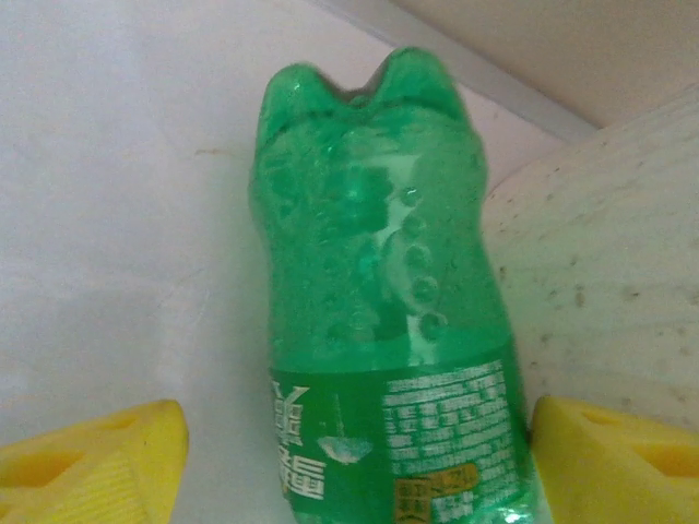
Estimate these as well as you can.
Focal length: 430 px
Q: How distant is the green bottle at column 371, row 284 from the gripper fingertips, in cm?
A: 3.4
